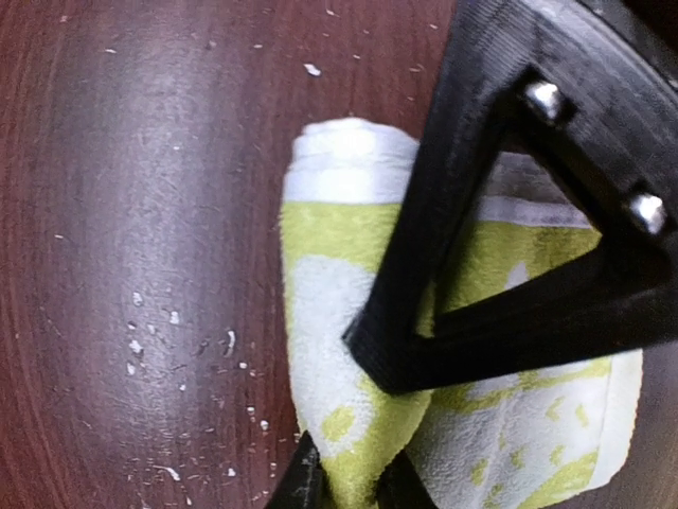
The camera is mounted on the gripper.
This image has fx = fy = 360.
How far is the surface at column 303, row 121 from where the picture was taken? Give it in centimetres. I'd estimate 10 centimetres.
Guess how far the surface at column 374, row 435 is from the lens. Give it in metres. 0.07 metres from the camera.
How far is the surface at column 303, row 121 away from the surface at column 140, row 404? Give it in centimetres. Close to 10 centimetres.
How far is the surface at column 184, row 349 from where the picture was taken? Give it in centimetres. 10 centimetres from the camera.
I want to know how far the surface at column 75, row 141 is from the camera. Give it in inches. The depth is 4 inches.
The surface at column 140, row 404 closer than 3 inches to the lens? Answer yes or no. No
